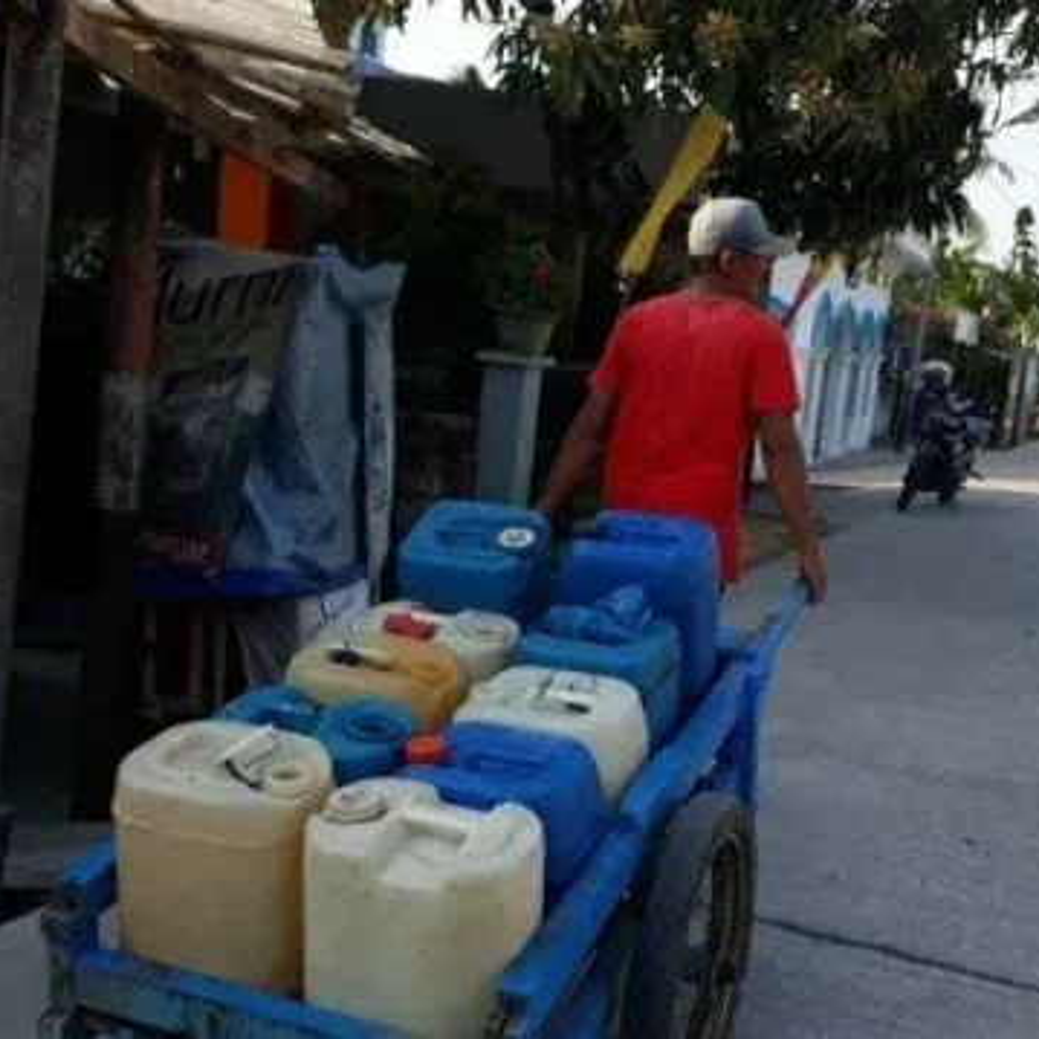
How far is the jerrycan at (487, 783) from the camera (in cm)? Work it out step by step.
Edge pixels: (412, 740), (572, 883)
Real span ~ 32.5 cm
Span in pixels = sqrt((572 - 412)**2 + (883 - 740)**2) = 215 px
Focal length ~ 1390 px
Distance from the camera = focal length * real span / span in pixels = 1390 * 32.5 / 215 = 210.1 cm
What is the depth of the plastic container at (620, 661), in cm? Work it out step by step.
Edge pixels: (522, 636), (674, 724)
Real span ~ 33.2 cm
Span in pixels = sqrt((674 - 522)**2 + (724 - 636)**2) = 176 px
Distance from the camera = focal length * real span / span in pixels = 1390 * 33.2 / 176 = 262.2 cm
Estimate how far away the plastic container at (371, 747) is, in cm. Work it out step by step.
Edge pixels: (311, 732), (417, 732)
Real span ~ 16.8 cm
Span in pixels = 417 - 311 = 106 px
Distance from the camera = focal length * real span / span in pixels = 1390 * 16.8 / 106 = 220.3 cm
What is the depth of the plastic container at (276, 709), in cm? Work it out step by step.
Edge pixels: (226, 702), (322, 720)
Real span ~ 16.2 cm
Span in pixels = sqrt((322 - 226)**2 + (720 - 702)**2) = 98 px
Distance from the camera = focal length * real span / span in pixels = 1390 * 16.2 / 98 = 229.8 cm
